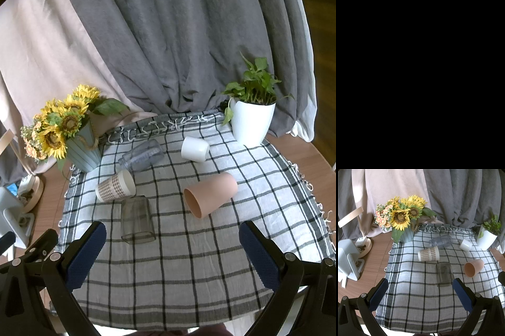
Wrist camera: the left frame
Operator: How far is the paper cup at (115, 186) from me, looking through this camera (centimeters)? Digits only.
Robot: 38.0
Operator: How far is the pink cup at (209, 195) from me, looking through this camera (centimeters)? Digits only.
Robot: 31.4
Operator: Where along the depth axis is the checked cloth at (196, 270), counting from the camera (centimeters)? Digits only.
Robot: 27.6
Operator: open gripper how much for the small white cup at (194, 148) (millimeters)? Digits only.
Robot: 75
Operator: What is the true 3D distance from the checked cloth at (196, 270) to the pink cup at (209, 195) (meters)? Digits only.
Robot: 0.154
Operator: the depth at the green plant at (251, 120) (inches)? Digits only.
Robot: 15.6
